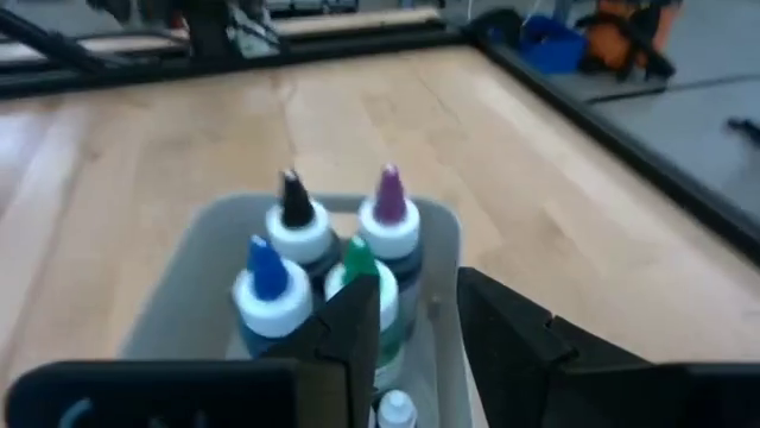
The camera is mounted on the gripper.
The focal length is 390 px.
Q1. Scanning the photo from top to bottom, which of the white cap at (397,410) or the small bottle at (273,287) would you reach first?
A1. the small bottle

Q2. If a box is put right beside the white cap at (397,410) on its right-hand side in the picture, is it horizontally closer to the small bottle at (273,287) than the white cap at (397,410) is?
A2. no

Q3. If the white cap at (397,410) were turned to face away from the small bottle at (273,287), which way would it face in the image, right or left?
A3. right

